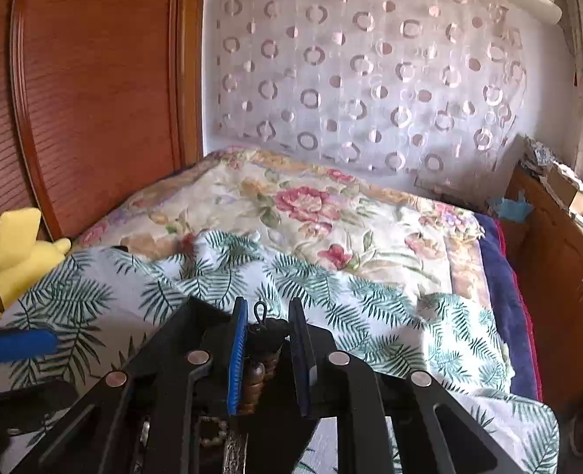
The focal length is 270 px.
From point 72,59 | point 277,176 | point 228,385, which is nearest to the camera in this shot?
point 228,385

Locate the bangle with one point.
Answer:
(234, 465)

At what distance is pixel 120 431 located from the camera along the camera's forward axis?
0.046 metres

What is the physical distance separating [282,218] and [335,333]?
1.541 ft

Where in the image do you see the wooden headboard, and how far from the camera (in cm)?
(94, 97), 63.0 cm

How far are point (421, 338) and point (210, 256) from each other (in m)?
0.530

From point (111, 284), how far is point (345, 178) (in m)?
1.126

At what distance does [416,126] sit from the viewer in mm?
1587

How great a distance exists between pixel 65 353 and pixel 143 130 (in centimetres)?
99.5

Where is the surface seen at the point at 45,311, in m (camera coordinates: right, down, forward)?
(-0.289, 0.089, 0.209)

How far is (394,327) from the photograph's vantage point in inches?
22.14

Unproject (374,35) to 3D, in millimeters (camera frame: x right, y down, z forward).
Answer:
(574, -1301, 1329)

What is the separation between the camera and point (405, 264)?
2.572 feet

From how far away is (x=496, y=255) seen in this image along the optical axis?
860 millimetres

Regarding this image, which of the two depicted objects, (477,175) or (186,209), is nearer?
(186,209)

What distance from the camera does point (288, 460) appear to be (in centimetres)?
11.1

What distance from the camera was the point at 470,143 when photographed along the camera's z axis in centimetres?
147.2

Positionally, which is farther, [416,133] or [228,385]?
[416,133]

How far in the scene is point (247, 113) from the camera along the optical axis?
1.922 meters
